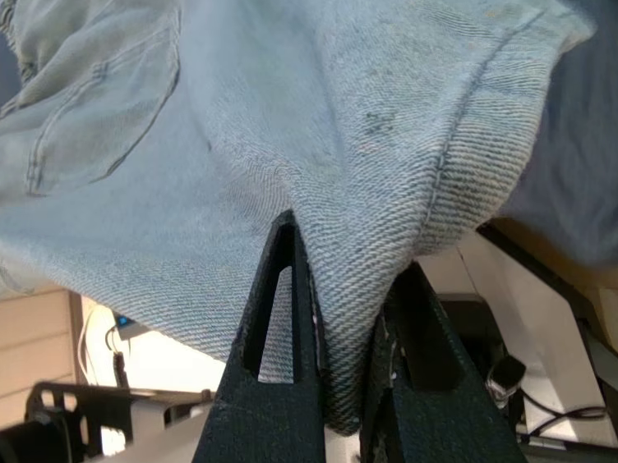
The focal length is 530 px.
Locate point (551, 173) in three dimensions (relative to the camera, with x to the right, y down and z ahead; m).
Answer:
(0.154, -0.037, 0.343)

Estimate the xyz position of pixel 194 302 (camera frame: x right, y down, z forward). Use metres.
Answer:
(-0.034, 0.021, 0.154)

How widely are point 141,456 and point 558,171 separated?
0.372 m

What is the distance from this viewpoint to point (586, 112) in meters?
0.306

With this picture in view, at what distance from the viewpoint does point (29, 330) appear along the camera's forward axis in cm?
146.7

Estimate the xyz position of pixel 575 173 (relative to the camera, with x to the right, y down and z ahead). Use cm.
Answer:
(16.4, -3.6, 33.1)

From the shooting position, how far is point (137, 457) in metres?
0.409

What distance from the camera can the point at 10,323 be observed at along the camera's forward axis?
4.604 ft

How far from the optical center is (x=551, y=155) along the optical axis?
33.5cm

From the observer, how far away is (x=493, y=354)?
677 millimetres

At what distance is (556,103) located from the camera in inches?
12.44

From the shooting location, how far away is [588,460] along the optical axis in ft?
1.160

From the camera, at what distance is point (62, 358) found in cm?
158.1

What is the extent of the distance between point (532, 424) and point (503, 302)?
0.502ft
